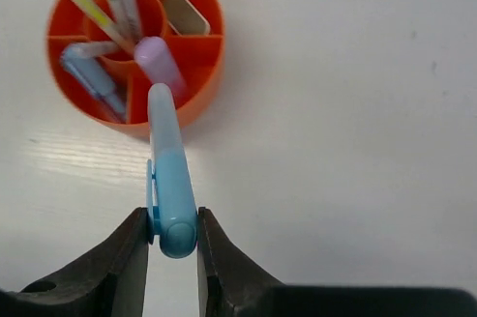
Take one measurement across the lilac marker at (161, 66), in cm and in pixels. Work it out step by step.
Actual size: about 2.4 cm
Endpoints: (145, 75), (174, 60)
Apparent size = sqrt((174 - 145)^2 + (75 - 60)^2) = 33 px
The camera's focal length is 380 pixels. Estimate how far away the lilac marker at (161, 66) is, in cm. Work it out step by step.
Distance = focal length * actual size / apparent size = 380 * 2.4 / 33 = 27.6 cm
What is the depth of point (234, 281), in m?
0.077
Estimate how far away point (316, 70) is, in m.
0.385
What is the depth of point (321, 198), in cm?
37.6
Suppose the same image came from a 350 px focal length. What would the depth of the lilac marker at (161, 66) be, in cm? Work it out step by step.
Distance = focal length * actual size / apparent size = 350 * 2.4 / 33 = 25.5 cm
